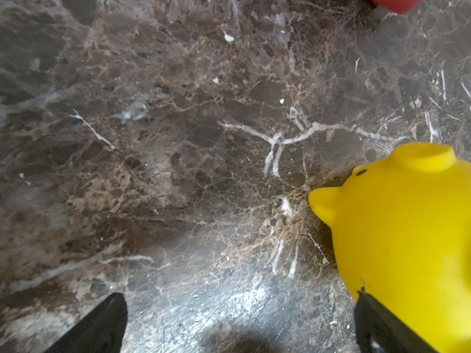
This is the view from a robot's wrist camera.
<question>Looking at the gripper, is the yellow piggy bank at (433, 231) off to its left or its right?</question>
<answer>Right.</answer>
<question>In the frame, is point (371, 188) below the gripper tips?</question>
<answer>No.</answer>
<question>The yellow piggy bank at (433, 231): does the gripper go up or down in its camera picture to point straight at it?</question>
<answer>Up.</answer>
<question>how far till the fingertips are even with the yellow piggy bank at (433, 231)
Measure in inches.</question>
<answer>Approximately 1.1 in.</answer>
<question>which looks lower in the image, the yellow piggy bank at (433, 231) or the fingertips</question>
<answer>The fingertips.</answer>
